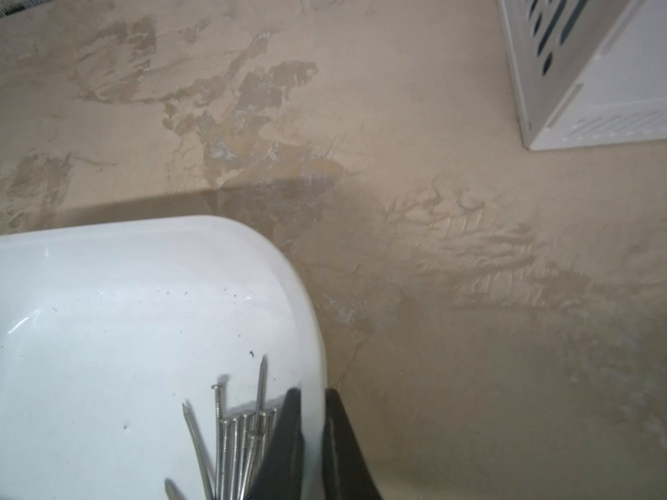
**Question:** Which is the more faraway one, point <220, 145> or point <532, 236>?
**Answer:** point <220, 145>

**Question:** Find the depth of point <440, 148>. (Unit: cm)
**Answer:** about 16.8 centimeters

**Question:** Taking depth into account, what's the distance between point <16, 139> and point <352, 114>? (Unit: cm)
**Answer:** about 33.0 centimeters

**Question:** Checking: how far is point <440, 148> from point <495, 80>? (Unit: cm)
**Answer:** about 5.3 centimeters

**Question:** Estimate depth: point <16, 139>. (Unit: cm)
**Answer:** about 24.9 centimeters

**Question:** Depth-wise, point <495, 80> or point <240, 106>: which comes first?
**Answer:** point <495, 80>

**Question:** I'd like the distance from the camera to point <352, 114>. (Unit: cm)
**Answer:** about 18.6 centimeters

